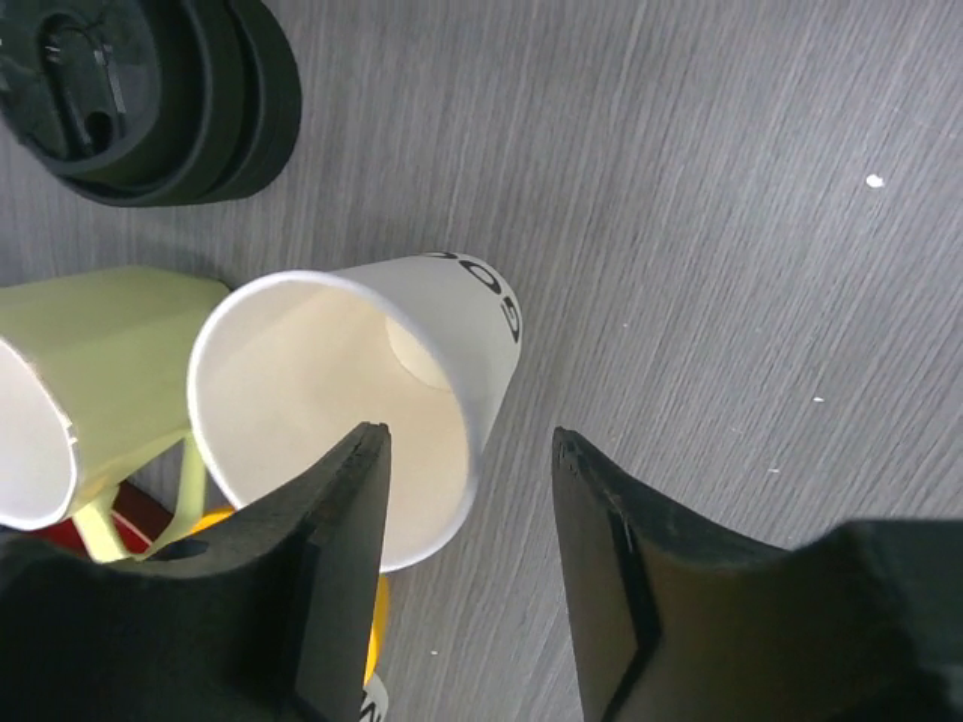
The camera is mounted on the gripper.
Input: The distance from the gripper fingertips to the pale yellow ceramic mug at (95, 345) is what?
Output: About 14.1 centimeters straight-line.
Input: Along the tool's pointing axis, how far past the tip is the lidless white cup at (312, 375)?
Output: Looks like 5.1 centimeters.
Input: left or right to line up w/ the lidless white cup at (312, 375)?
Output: Left, judging by the image.
